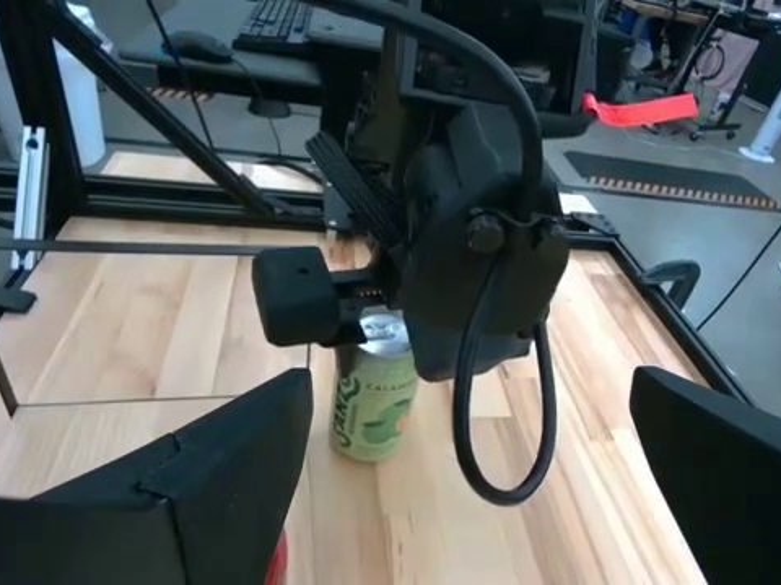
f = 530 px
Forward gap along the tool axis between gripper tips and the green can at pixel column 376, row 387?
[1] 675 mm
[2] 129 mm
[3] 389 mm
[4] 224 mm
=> [4] 224 mm
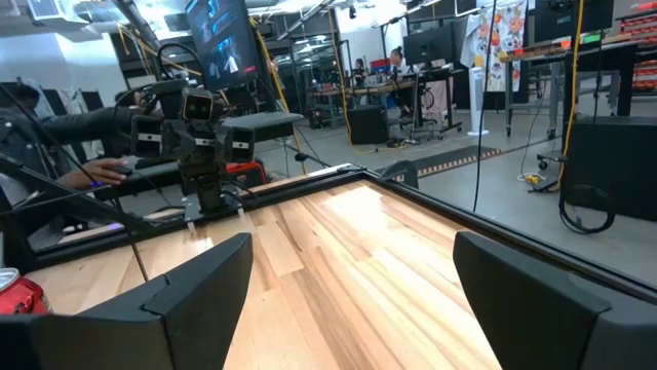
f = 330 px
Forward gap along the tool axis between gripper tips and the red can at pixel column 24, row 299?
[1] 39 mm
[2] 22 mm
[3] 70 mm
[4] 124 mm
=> [3] 70 mm
